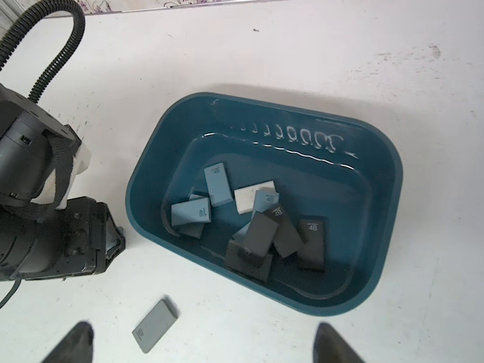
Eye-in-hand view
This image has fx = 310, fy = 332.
Q: What forward distance along the approach axis separates the fingertips from the storage box at (367, 175)?
A. 27.8 inches B. 4.7 inches C. 15.3 inches D. 8.5 inches
A: D. 8.5 inches
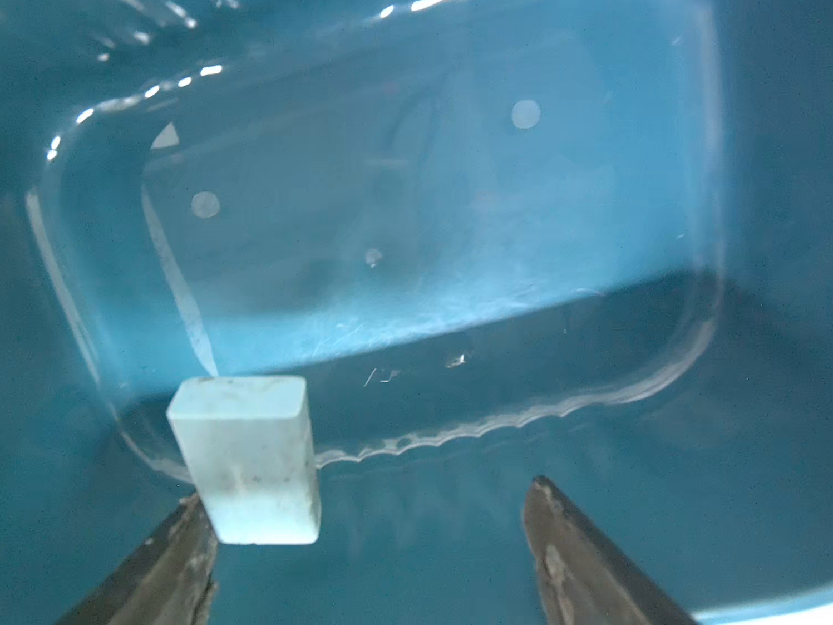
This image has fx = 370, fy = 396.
Q: What forward distance along the approach axis separates the fingertips from the teal storage box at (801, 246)?
A. 1.3 inches B. 0.6 inches
A: A. 1.3 inches
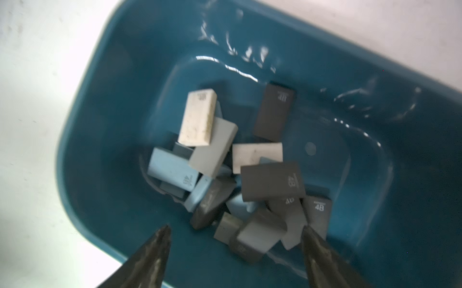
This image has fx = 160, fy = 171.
Q: What forward distance along the approach axis separates the fingertips from the box at (112, 125)?
A. 2.5 inches B. 4.0 inches
A: A. 2.5 inches
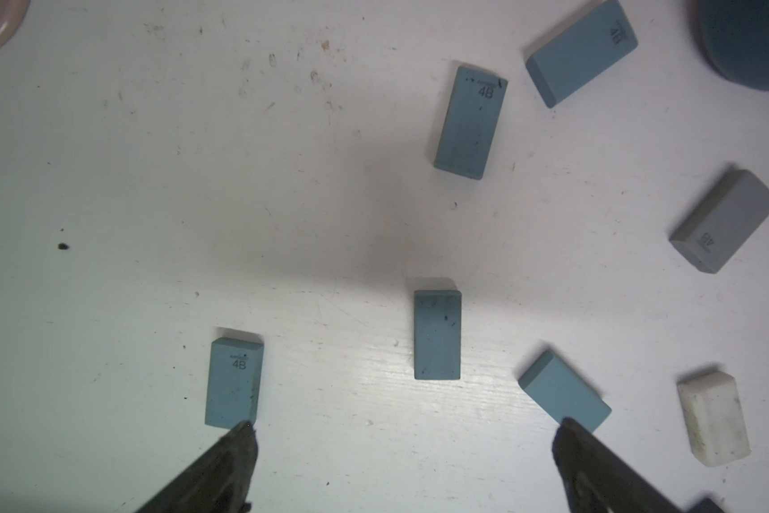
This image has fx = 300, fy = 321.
Q: What forward distance along the approach axis separates the fingertips from the gray eraser at (724, 220)?
A. 3.2 inches B. 1.4 inches
A: A. 3.2 inches
